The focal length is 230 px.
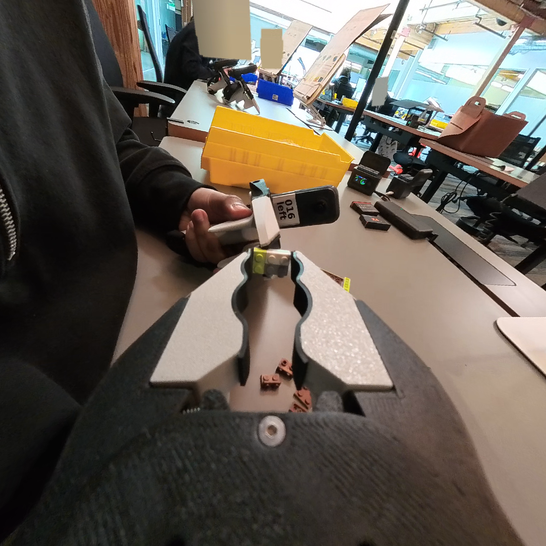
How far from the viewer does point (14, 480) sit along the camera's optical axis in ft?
0.346

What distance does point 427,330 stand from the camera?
29.1cm

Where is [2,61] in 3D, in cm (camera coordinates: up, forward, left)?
(11.2, 12.1, 14.2)

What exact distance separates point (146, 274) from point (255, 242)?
0.420 feet

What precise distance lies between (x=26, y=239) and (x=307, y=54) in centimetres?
651.2

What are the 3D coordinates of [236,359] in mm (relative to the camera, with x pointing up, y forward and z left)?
(-26, 70, 11)

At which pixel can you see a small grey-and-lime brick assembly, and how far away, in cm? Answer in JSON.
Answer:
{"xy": [270, 263], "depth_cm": 14.3}

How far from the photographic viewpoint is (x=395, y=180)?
0.648m

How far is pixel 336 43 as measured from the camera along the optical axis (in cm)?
110.6

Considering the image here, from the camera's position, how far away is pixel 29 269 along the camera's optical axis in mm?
143

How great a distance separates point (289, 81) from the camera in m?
4.011

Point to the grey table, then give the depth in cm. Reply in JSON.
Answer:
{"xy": [384, 295], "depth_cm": 32.3}

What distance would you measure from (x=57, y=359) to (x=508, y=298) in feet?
1.953

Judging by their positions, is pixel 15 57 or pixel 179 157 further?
pixel 179 157

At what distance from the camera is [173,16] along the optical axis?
432.1 centimetres

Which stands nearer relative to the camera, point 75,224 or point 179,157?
point 75,224

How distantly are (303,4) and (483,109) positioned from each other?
15.899ft

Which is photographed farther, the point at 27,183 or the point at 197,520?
the point at 27,183

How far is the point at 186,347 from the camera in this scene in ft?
0.240
